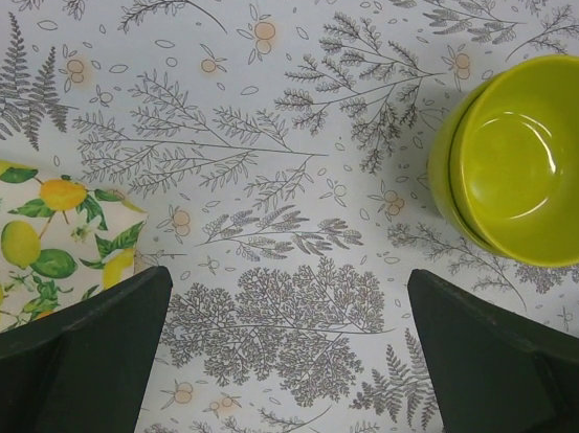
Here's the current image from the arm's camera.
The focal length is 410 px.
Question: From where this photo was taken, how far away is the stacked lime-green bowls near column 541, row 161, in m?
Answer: It's roughly 0.263 m from the lens.

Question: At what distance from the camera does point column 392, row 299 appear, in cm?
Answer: 29.3 cm, roughly.

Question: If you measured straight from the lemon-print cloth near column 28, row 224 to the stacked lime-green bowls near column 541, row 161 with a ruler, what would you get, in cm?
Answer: About 30.8 cm.

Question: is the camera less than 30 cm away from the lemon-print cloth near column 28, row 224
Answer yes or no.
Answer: yes

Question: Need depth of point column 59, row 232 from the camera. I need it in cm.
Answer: Roughly 21.9 cm from the viewpoint.

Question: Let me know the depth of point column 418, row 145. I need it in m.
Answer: It's about 0.287 m away.

